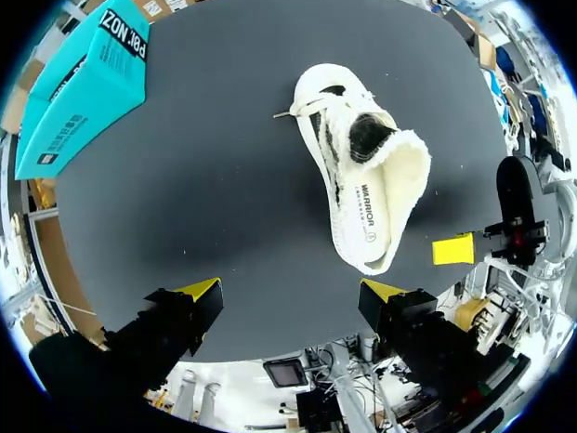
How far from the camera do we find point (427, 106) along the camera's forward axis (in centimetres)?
23.3

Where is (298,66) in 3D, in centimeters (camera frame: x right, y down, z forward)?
(1.3, -20.8, 21.5)

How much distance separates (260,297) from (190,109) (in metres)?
0.28

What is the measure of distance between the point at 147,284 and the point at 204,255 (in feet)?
0.45

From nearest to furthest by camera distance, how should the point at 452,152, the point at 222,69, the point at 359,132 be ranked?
the point at 359,132
the point at 222,69
the point at 452,152

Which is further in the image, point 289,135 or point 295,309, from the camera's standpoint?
point 295,309

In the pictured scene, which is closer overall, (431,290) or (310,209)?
(310,209)

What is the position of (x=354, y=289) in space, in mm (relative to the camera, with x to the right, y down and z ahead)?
(99, 111, 271)

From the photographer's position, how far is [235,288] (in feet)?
0.85

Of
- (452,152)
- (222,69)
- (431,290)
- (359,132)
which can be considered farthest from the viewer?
(431,290)

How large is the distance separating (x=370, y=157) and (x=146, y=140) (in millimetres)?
287

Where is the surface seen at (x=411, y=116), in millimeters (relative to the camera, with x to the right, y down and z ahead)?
(191, -156, 234)

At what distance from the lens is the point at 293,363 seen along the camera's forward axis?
78.5 centimetres

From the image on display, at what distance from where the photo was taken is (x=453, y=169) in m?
0.25

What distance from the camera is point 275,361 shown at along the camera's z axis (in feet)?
2.63

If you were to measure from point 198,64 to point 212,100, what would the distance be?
7.8 centimetres

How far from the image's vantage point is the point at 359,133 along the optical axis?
137mm

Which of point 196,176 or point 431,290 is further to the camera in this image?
point 431,290

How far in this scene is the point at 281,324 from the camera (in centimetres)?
27.4

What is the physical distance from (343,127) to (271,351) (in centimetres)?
34.7

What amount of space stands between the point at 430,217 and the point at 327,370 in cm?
105.9

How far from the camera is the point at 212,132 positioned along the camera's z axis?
0.730 feet

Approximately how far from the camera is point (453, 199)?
261 millimetres
